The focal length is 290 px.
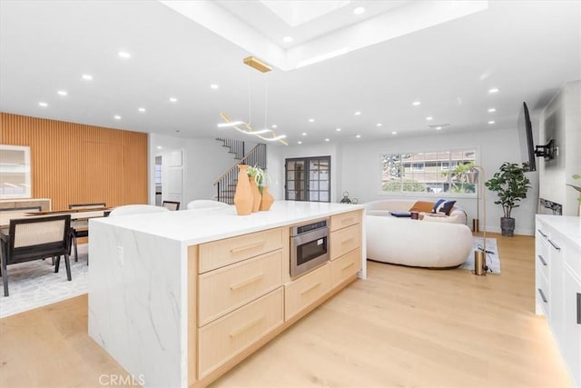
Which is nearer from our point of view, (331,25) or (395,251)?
(331,25)

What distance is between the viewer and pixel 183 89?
3.78 metres

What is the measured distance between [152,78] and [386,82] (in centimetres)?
279

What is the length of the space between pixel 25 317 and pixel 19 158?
14.3 feet

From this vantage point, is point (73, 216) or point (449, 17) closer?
point (449, 17)

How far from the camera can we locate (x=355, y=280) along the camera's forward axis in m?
3.37

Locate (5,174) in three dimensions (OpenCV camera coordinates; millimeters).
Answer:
(-5199, -348, 5250)

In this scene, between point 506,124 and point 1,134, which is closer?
point 1,134

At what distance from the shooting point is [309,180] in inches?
385

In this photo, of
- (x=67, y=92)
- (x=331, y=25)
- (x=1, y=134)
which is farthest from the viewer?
(x=1, y=134)

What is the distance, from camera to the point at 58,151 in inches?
228

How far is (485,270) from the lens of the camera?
3.59 m

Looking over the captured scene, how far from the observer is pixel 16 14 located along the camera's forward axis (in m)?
2.07

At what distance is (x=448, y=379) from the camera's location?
5.56 feet

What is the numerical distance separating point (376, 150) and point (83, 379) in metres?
8.21

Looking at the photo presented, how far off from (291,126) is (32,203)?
515 cm

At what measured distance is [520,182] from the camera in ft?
20.5

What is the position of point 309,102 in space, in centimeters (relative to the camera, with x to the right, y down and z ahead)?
(28, -140, 439)

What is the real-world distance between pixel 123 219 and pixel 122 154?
5.54m

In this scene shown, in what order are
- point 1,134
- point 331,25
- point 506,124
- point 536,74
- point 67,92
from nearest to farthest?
point 331,25 → point 536,74 → point 67,92 → point 1,134 → point 506,124

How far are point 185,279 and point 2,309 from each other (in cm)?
253

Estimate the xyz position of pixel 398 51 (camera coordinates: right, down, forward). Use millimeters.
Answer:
(1004, -1319, 2660)

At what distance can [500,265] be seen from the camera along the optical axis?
12.9ft
